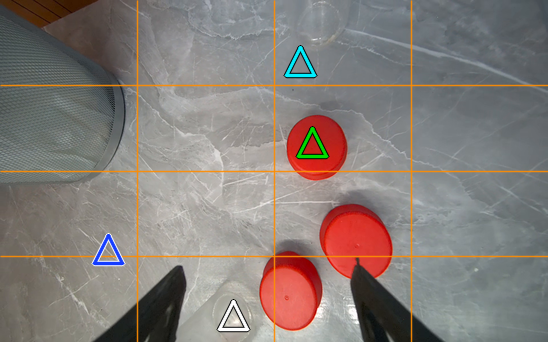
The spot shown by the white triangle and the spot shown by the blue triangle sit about 23.9cm from each other.
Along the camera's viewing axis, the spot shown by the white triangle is 25.5cm out.
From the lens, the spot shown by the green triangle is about 21.7cm away.
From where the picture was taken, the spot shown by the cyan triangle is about 25.9cm away.
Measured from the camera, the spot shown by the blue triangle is 32.4cm away.
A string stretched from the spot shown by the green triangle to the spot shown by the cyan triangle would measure 11.5cm.
